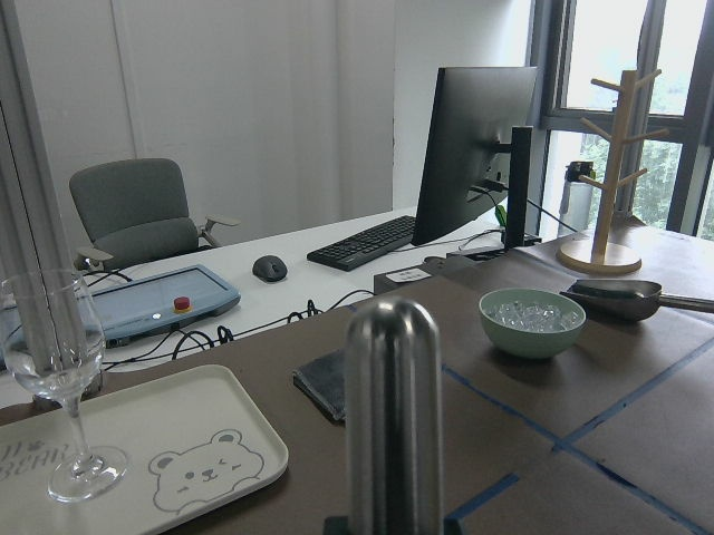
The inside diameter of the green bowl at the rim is 123 mm.
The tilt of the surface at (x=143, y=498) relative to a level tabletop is 1°.
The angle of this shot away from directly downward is 68°.
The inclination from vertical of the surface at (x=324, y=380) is 85°.
